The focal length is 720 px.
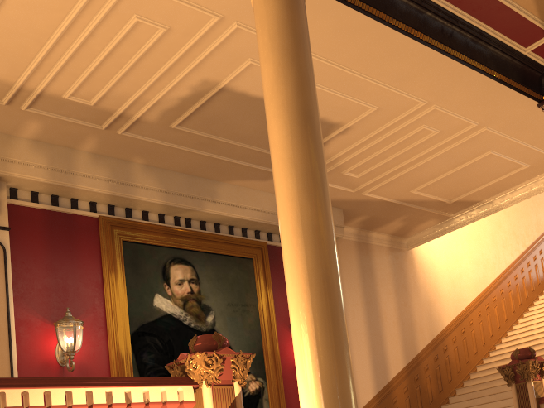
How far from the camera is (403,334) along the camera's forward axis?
40.8 feet

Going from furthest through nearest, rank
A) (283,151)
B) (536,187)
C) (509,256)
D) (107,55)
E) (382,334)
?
(509,256) > (382,334) > (536,187) > (107,55) > (283,151)

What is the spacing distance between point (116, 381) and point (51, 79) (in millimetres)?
3911

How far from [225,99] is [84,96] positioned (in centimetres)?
141

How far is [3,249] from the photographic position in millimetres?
8436

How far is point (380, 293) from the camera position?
12443mm

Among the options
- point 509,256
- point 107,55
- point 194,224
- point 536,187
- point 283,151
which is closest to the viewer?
point 283,151

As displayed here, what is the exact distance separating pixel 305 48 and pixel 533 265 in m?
12.5

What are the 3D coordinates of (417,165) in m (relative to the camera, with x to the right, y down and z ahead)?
(2.03, -0.55, 10.33)

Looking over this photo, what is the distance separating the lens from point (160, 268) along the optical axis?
964cm

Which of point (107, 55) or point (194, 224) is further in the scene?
point (194, 224)

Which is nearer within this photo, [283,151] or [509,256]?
[283,151]

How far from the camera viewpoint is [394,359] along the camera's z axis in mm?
12067

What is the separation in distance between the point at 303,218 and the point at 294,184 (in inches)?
9.3

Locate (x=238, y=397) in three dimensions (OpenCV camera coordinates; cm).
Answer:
(-25, 141, 524)

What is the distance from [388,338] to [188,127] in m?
5.38

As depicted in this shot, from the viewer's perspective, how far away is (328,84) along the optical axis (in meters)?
8.27

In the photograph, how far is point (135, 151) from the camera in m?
9.30

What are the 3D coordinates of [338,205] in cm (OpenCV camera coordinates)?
(102, 2, 1149)

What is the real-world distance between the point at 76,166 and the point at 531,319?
32.3ft

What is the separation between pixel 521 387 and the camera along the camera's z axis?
773 centimetres

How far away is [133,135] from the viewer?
892cm

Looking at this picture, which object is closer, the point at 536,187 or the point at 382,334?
the point at 536,187
